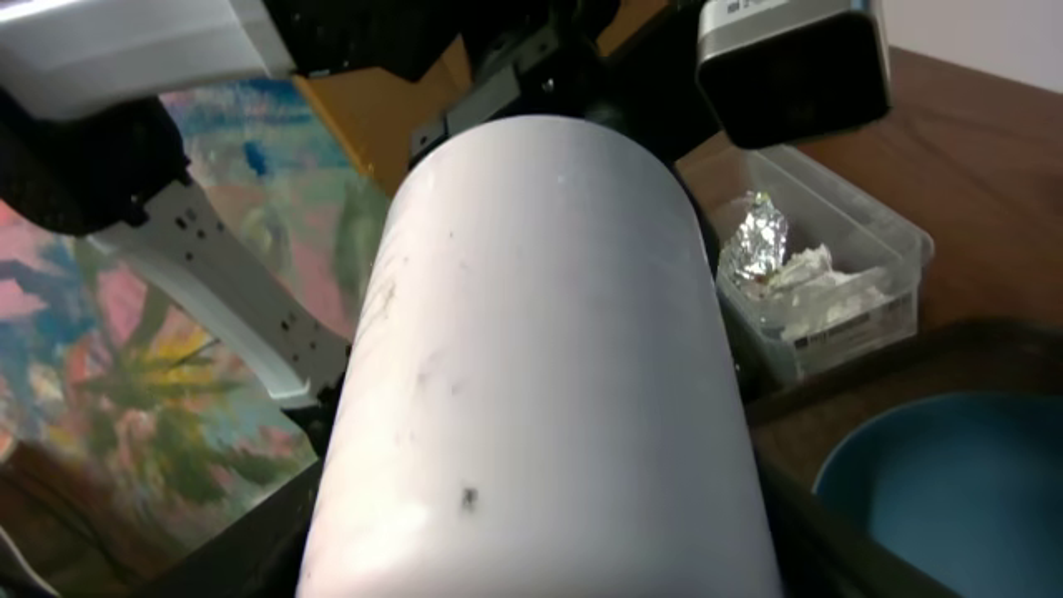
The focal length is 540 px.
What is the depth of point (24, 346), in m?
1.144
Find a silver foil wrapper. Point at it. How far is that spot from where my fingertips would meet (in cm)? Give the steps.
Where the fingertips would meet: at (525, 494), depth ~ 9.5 cm
Silver foil wrapper: at (754, 249), depth ~ 54.5 cm
Ahead = object depth - fingertip depth = 54.5 - 9.5 = 45.0 cm
Right of the fingertips ~ 23.2 cm
Down from the fingertips ~ -8.2 cm
Total distance = sqrt(ahead**2 + right**2 + down**2) = sqrt(45.0**2 + 23.2**2 + (-8.2)**2) = 51.3 cm
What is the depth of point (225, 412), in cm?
127.7
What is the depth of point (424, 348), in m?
0.073
